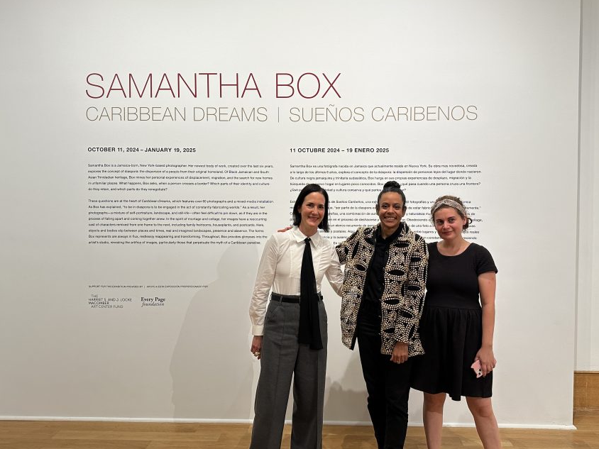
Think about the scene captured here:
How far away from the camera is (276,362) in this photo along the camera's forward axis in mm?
2559

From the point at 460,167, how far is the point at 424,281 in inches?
52.6

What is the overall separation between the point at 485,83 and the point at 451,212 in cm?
149

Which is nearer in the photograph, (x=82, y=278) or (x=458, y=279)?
(x=458, y=279)

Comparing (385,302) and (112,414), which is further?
(112,414)

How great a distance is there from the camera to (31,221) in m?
3.65

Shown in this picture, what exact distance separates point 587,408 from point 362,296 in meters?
2.49

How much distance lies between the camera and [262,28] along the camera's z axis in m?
3.50

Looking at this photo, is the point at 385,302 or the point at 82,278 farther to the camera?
the point at 82,278

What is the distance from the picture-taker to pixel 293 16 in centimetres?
347

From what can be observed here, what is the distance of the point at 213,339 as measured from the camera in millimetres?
3571

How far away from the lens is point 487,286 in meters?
2.42

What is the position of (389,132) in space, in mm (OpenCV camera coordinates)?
(675, -687, 3455)

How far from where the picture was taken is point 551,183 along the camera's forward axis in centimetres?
336

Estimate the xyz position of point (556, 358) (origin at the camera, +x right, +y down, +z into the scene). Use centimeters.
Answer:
(192, 100, 340)

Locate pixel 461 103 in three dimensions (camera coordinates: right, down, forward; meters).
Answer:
(1.21, -0.91, 3.42)

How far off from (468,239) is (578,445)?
62.2 inches

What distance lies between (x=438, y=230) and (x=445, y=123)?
128 cm

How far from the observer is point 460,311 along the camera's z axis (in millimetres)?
2469

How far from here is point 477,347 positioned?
2474 mm

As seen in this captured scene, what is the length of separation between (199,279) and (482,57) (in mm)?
2701
